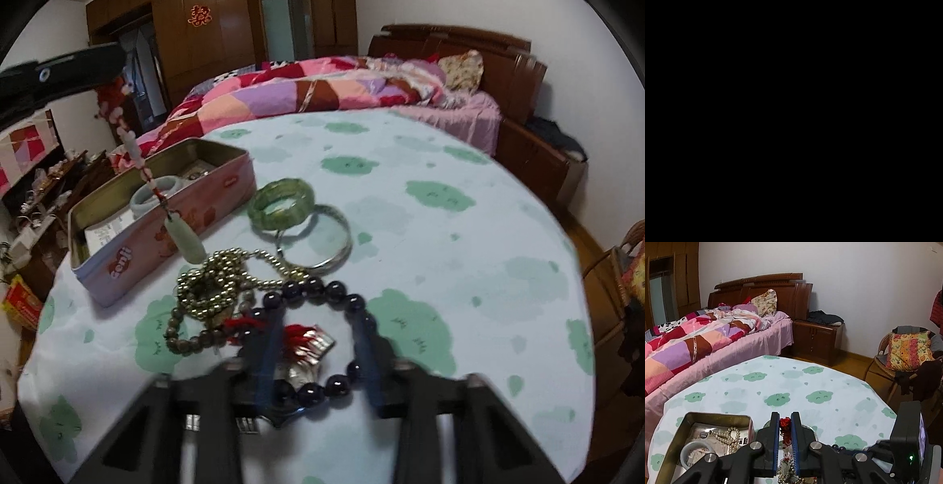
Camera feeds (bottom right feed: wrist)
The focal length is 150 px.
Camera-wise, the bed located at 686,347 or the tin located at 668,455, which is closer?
tin
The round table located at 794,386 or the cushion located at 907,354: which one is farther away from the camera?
cushion
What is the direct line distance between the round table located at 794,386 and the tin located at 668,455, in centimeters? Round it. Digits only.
35
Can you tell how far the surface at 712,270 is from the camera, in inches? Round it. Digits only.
92
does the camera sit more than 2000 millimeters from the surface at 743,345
no
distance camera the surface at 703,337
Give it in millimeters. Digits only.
926
